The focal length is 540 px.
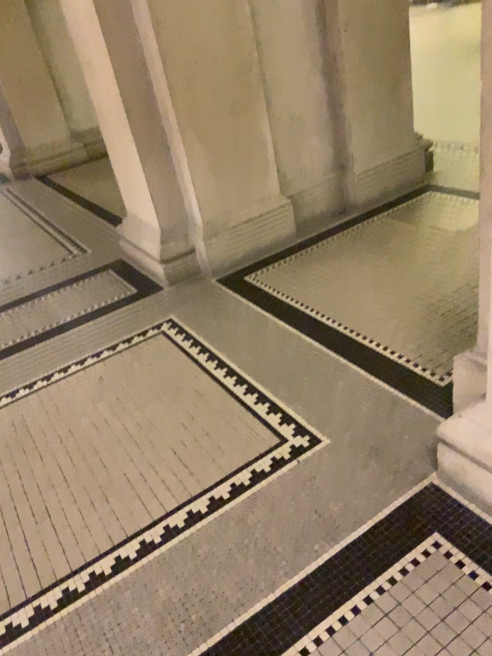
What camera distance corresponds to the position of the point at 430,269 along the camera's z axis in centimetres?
271

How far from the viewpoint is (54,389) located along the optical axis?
2.45 m

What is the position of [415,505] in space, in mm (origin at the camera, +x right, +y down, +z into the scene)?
(481, 519, 1537)

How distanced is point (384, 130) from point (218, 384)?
2.13 meters

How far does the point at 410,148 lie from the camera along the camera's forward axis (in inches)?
141

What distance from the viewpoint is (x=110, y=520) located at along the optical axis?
171 centimetres

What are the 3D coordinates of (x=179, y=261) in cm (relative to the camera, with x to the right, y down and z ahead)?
(-38, -34, 315)

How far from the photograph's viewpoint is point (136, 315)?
293 centimetres

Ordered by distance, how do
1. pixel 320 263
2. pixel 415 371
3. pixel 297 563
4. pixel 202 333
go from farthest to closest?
pixel 320 263, pixel 202 333, pixel 415 371, pixel 297 563

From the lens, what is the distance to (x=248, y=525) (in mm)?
1590

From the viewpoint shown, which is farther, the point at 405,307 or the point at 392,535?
the point at 405,307

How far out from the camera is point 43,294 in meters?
3.44

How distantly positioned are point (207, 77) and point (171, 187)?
59cm

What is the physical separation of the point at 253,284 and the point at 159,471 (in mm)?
1360

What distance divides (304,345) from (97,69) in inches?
71.8

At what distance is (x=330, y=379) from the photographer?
6.91ft

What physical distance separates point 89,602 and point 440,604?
0.91m

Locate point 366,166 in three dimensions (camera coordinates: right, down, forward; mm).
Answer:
(771, -978, 3451)

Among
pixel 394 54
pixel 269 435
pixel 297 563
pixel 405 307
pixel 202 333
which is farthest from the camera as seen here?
pixel 394 54

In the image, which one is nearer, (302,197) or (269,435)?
(269,435)

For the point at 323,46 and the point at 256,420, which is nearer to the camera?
the point at 256,420

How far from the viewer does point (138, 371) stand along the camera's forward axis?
2.43 m

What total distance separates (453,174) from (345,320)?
2.05 metres
